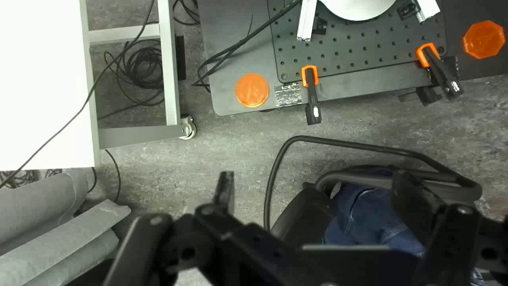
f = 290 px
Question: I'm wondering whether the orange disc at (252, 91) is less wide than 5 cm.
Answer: no

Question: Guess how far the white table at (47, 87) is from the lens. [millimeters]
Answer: The white table at (47, 87) sits about 638 mm away.

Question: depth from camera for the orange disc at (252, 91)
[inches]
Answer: Depth: 24.0 in.

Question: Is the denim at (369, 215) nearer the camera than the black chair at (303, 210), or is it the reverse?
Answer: The black chair is closer to the camera.

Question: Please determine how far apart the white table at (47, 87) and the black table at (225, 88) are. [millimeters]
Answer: About 391 mm.

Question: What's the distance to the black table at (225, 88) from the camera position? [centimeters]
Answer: Approximately 62.8 cm.

